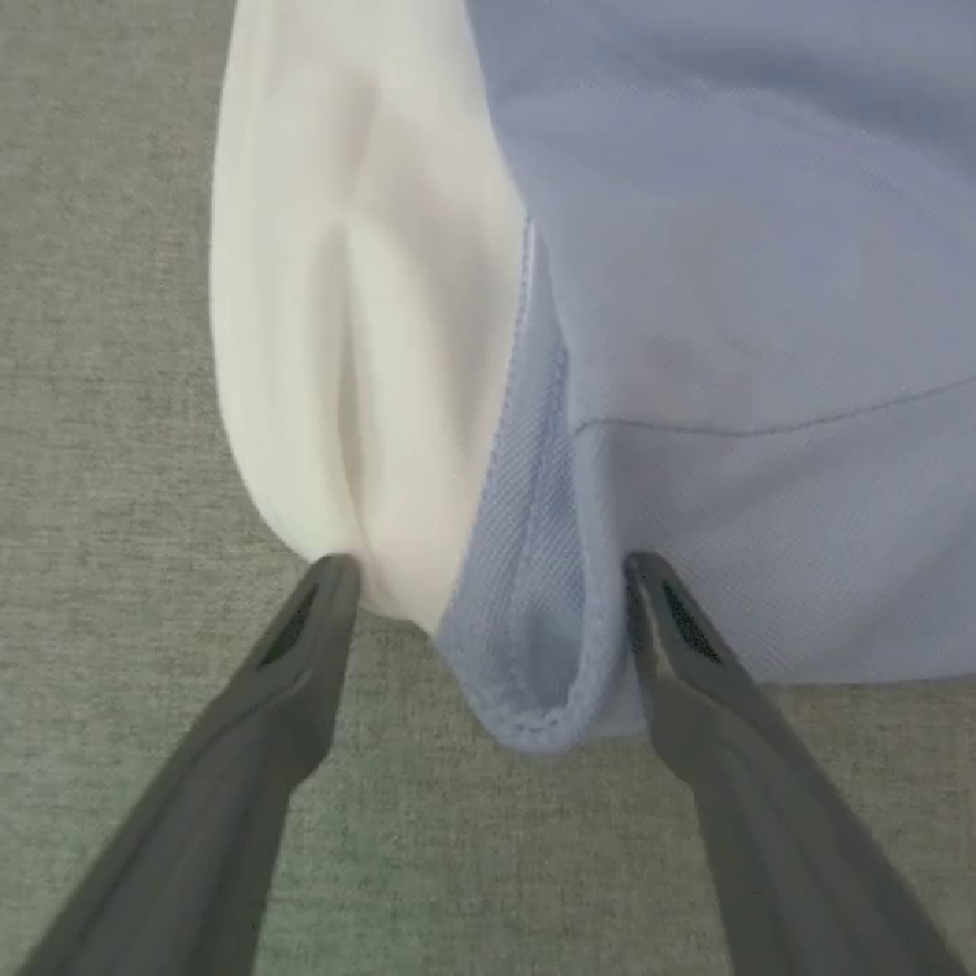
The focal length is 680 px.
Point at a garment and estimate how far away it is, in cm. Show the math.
Position in the image: (366, 207)
Edge pixels: (211, 309), (513, 316)
Apparent span = √((513 - 211)² + (316 - 309)²) = 302 px
Real span ≈ 5.5 cm
Distance = focal length × real span / apparent span = 680 × 5.5 / 302 = 12.4 cm
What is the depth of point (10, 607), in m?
0.11
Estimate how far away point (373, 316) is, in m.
0.12
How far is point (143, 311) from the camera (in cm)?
13.0
